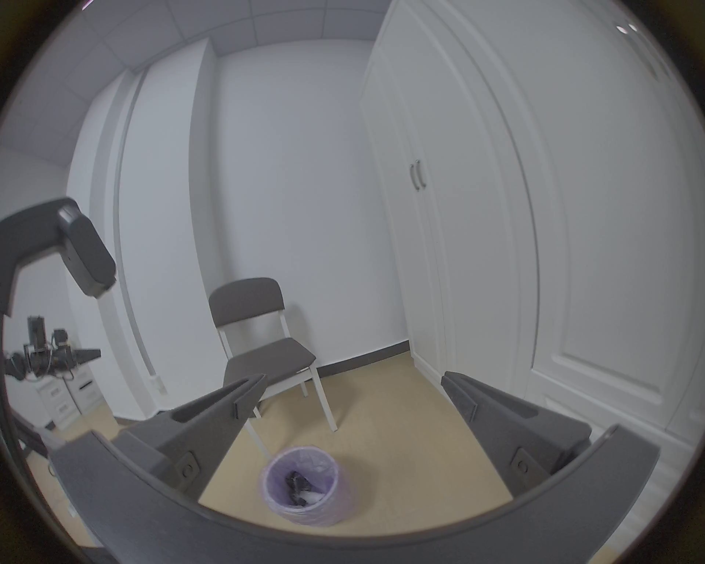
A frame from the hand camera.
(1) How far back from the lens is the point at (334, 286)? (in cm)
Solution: The point at (334, 286) sits about 124.1 cm away.
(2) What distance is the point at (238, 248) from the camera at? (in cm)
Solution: Estimated at 109.8 cm.
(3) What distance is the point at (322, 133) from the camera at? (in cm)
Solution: It's 110.9 cm away.
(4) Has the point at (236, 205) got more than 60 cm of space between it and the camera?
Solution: Yes
